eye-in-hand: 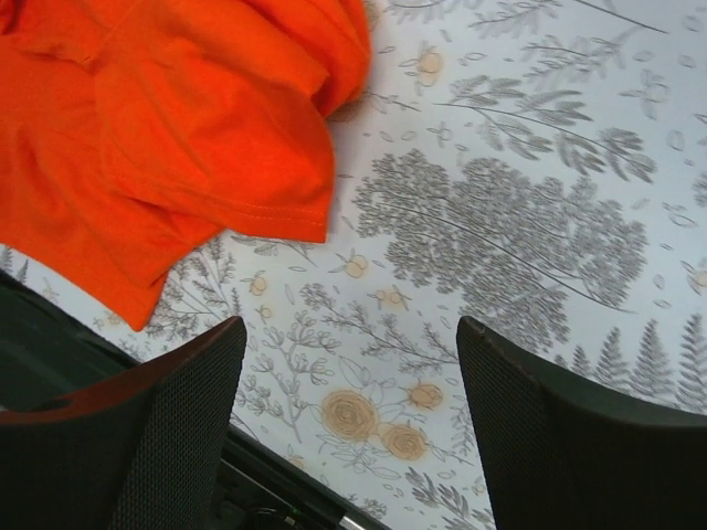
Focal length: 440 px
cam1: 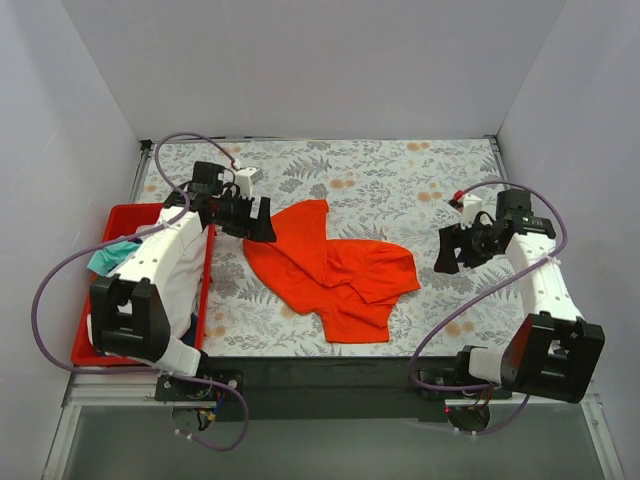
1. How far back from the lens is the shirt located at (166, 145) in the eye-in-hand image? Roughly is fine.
25 cm
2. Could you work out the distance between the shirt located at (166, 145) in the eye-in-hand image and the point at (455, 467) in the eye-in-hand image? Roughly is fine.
27 cm
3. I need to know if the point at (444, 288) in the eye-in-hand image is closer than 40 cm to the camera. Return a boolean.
True
